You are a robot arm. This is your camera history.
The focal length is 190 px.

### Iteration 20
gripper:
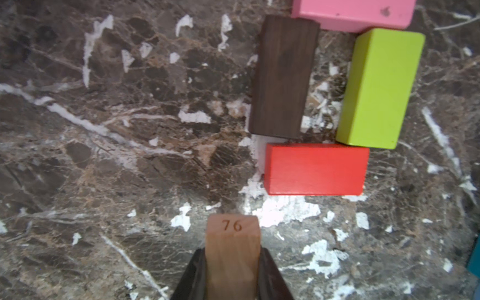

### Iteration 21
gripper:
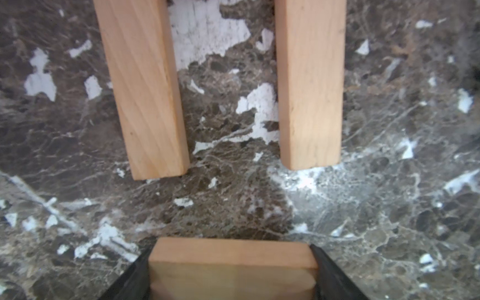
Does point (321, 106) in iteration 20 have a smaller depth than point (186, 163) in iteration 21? No.
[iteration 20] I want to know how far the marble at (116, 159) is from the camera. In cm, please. 12.2 centimetres.
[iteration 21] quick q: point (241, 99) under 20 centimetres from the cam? Yes.
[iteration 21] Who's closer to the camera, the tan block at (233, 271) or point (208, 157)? The tan block at (233, 271).
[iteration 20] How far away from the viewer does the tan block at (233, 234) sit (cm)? 8.0 centimetres.
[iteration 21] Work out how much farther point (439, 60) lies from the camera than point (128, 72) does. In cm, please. 2.3 centimetres.
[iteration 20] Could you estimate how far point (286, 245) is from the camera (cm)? 14.3 centimetres.
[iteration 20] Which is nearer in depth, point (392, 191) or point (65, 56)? Point (65, 56).
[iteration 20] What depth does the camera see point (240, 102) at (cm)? 12.0 centimetres.
